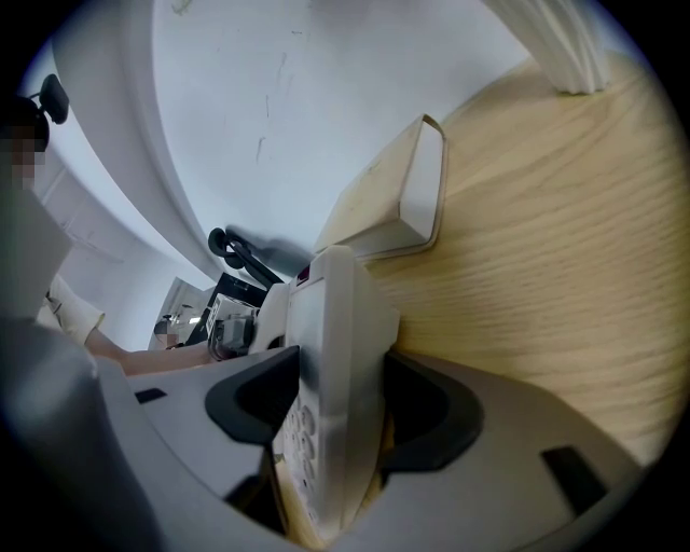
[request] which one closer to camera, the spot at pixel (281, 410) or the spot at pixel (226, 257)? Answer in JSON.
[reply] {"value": "spot at pixel (281, 410)"}
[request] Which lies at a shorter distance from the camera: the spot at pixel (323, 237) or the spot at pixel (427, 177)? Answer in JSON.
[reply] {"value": "spot at pixel (427, 177)"}
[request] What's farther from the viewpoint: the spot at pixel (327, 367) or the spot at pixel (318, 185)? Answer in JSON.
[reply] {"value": "spot at pixel (318, 185)"}
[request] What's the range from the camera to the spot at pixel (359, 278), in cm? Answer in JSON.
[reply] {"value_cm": 8.2}
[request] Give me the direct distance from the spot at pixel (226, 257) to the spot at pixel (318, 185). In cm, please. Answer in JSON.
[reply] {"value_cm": 59.2}
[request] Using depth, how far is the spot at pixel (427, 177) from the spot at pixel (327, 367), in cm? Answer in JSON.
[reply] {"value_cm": 15.7}
